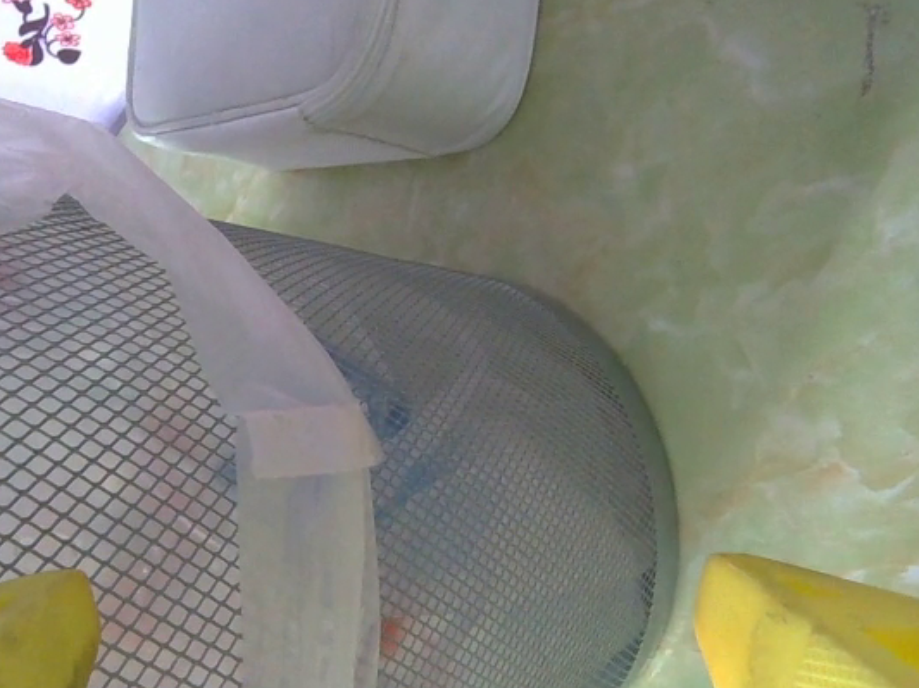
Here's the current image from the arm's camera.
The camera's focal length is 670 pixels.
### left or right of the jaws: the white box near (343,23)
Left

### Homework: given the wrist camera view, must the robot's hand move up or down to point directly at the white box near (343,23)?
Up

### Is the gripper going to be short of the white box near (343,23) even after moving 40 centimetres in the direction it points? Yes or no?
No

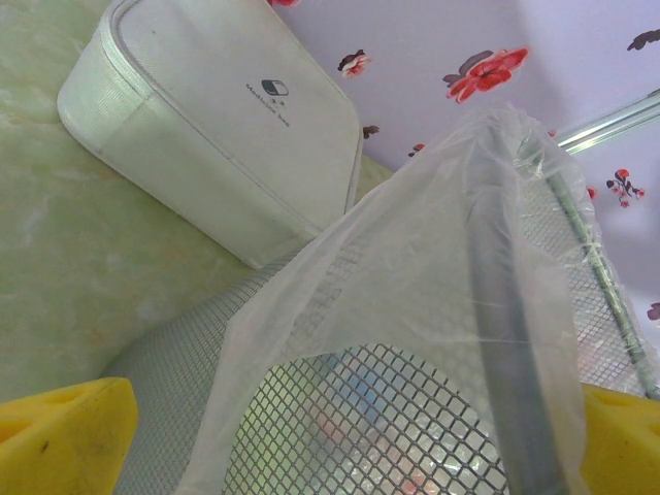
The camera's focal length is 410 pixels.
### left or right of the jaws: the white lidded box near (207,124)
Left

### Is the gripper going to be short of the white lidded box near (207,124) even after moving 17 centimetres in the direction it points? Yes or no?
Yes

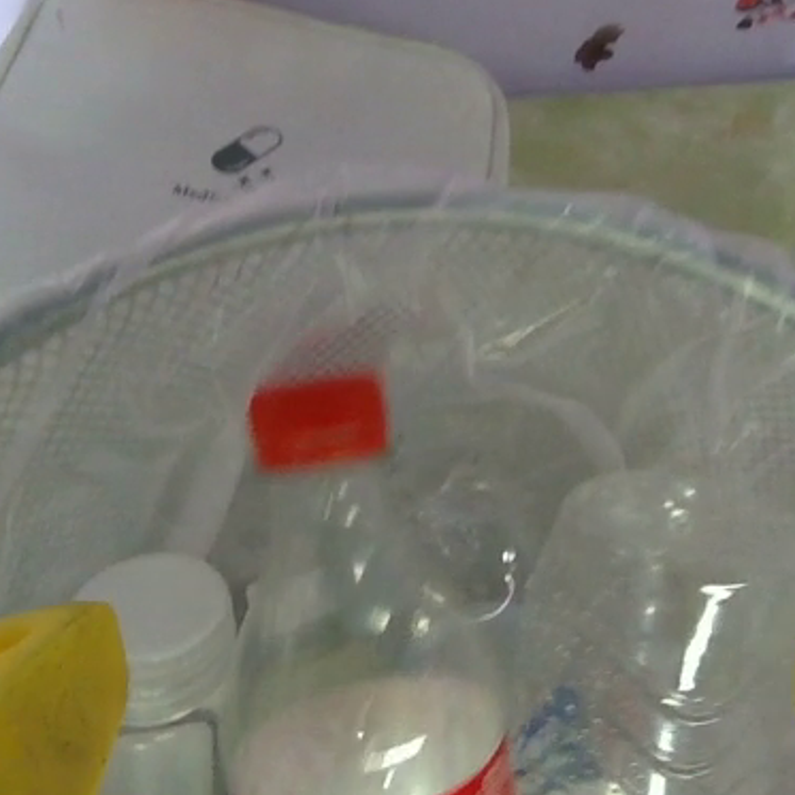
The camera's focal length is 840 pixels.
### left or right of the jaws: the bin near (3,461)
Left

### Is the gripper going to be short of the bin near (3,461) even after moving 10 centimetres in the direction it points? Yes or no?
No

